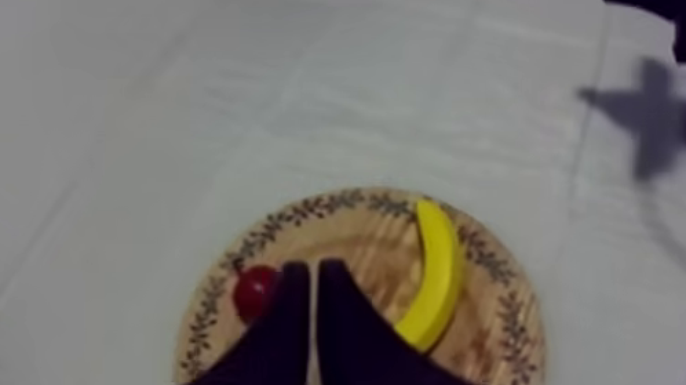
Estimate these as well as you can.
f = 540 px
**Is the surface at <579, 108> farther from the camera than the banana at <435, 271>? (Y/N)**
Y.

**Which one is closer up, the surface at <557, 374> or the surface at <467, 304>?**
The surface at <557, 374>.

**The surface at <394, 264> to the surface at <638, 188>, how far?**
0.255 m.

**Range to the surface at <489, 377>?**
0.416 m.

**Looking at this photo, what's the depth of the surface at <394, 264>?**
0.499 m.

